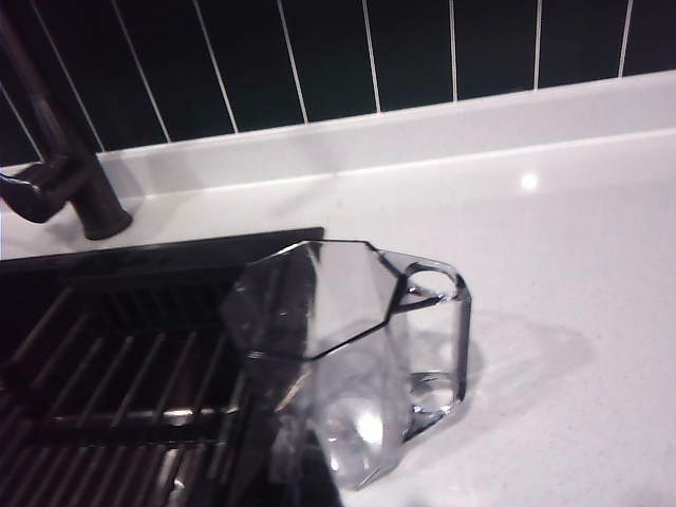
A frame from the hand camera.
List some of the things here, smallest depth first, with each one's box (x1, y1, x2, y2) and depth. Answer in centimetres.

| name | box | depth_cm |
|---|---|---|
| black dish rack | [0, 229, 323, 507] | 40.7 |
| black faucet | [0, 3, 132, 240] | 44.2 |

